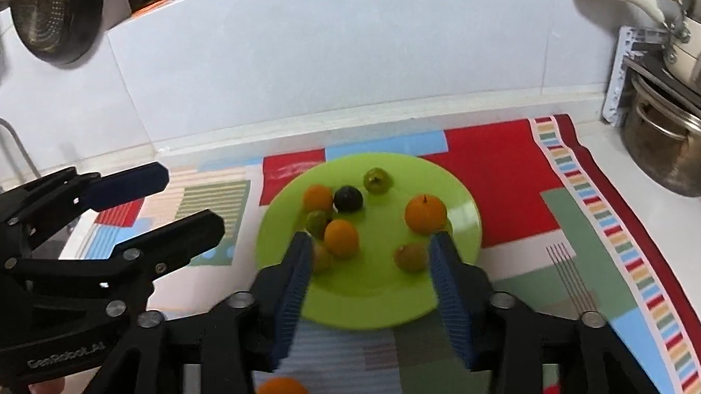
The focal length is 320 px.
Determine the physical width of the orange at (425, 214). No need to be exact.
4 cm

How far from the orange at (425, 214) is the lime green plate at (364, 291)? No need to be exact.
9 cm

